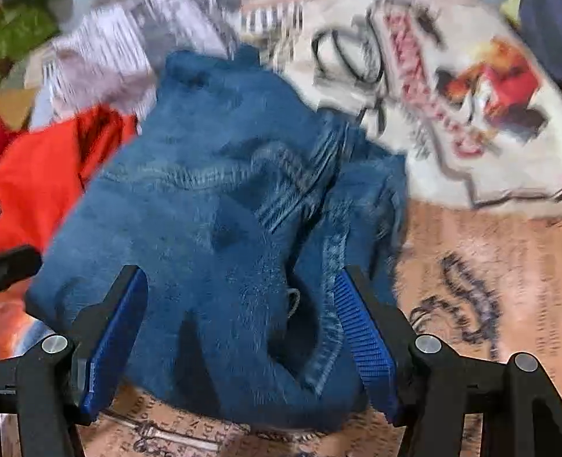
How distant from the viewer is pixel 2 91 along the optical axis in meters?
0.813

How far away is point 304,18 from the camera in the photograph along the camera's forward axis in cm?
42.9

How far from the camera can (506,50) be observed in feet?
1.256

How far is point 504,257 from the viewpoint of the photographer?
259mm

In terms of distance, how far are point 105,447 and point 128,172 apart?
7.82 inches

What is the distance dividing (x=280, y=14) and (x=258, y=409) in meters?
0.523

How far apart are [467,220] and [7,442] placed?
0.397 metres

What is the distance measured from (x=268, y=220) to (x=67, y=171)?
305 millimetres

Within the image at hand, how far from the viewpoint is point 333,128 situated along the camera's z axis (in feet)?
0.757

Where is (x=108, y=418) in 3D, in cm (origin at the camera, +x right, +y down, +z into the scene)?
(-11.0, 13.3, 19.8)

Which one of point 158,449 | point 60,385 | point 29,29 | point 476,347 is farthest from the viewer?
point 29,29

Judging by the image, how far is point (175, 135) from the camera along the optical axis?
258 mm

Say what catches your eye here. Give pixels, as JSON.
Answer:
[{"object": "dark bag", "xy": [551, 21]}]

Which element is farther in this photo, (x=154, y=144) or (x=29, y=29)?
(x=29, y=29)

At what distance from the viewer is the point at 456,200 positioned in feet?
0.950

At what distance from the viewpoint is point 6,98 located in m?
0.683

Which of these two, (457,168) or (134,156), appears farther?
(457,168)

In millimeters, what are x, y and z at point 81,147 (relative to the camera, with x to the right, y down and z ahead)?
(-228, -89, 358)
